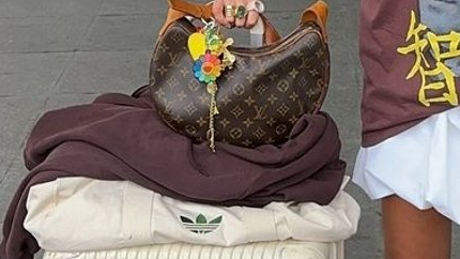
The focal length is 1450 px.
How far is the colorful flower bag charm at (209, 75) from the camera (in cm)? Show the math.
Endpoints: (190, 33), (214, 147)
True size ≈ 24.2 cm
Size in the image = √((214 - 190)² + (147 - 33)²) = 116 px
Depth = focal length × true size / size in the image = 1450 × 24.2 / 116 = 302.5 cm
